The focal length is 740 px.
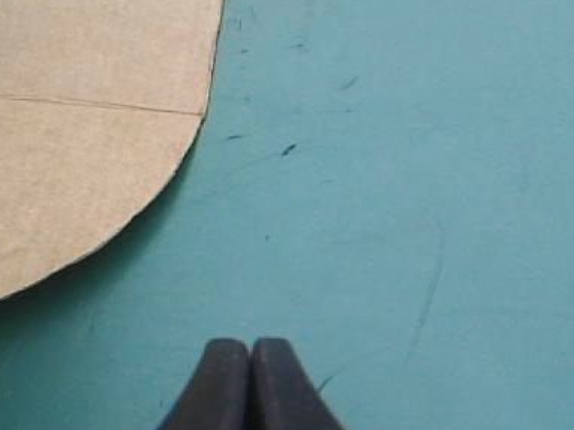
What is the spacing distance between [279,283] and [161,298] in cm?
3.2

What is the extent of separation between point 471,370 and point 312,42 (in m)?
0.102

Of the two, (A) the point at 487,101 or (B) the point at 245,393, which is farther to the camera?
(A) the point at 487,101

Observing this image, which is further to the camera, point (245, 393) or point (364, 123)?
point (364, 123)

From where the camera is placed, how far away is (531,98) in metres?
0.209

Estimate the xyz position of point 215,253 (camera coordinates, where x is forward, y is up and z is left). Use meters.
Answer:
(0.199, -0.011, 0.019)

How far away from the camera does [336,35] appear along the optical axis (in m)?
0.218

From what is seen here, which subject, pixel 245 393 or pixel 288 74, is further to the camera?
pixel 288 74

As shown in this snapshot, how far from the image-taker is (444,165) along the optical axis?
20.9 centimetres

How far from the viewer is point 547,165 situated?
0.207 metres

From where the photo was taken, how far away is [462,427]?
18.1 cm

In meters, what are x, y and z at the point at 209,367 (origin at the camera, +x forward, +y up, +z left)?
(0.105, -0.022, 0.011)

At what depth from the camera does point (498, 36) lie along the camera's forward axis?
212mm

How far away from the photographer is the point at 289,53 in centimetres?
22.0

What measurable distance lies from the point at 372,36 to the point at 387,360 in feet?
0.304

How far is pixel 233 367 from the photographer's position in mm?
105

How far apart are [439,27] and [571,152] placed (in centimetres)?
5.0

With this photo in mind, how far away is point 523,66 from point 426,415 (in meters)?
0.099

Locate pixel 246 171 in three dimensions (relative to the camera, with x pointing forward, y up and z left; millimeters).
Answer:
(208, 12, 11)

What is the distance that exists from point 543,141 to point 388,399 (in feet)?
0.270

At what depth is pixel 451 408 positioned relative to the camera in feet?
0.599
